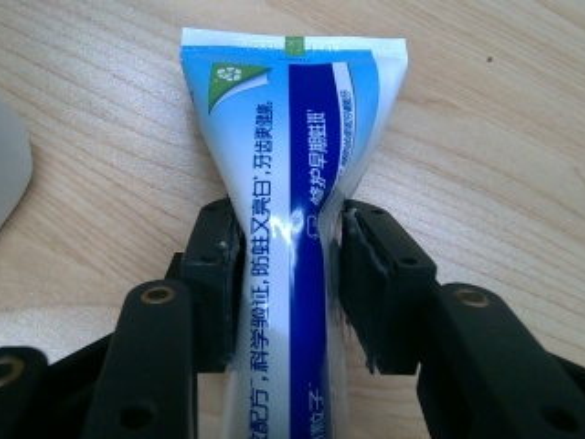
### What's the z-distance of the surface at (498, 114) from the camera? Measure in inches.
about 5.4 inches

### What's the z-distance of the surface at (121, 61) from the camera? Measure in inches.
about 4.5 inches

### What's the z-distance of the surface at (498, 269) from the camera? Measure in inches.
about 5.0 inches

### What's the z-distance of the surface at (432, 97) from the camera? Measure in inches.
about 5.2 inches

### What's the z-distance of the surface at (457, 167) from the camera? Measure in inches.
about 5.1 inches

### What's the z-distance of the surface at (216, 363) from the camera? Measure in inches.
about 3.0 inches

